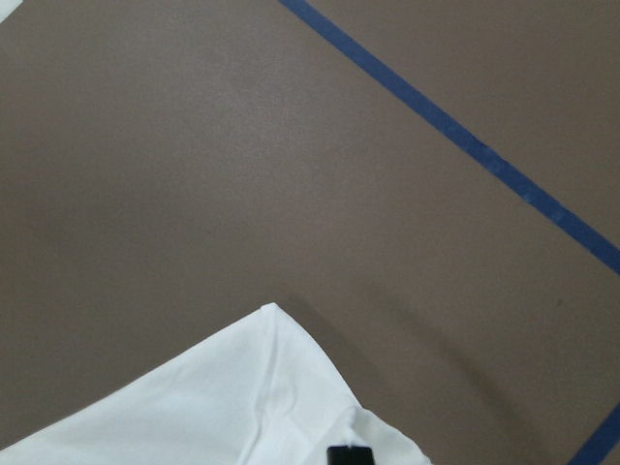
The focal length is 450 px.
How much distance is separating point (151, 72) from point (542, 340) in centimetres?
25.6

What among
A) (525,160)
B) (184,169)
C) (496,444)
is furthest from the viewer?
(184,169)

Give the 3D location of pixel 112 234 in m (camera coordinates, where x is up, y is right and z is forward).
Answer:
(-0.002, -0.110, 0.248)

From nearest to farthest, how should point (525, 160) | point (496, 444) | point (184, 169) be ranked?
1. point (496, 444)
2. point (525, 160)
3. point (184, 169)

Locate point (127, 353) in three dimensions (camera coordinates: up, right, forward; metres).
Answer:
(-0.064, -0.096, 0.234)

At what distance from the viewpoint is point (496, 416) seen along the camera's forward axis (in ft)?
0.685

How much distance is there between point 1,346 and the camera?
24.2 cm

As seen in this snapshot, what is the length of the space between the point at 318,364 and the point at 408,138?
0.414 feet

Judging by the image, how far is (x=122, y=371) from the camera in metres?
0.232

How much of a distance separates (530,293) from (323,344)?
10.4cm

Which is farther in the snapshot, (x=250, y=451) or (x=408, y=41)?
(x=408, y=41)

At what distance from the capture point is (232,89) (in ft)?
0.840

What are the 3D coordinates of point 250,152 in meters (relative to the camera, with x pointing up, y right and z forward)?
(0.043, -0.034, 0.248)

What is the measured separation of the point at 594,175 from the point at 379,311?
0.419ft

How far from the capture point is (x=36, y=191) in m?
0.258

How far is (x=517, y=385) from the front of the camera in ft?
0.690

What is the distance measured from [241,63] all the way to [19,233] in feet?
0.524

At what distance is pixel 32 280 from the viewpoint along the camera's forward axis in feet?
0.813

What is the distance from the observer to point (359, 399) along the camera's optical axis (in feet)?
0.711

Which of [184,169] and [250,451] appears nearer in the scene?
[250,451]

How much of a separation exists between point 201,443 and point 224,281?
3.11 inches

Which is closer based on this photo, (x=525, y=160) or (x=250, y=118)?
(x=525, y=160)

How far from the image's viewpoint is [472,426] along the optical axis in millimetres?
209
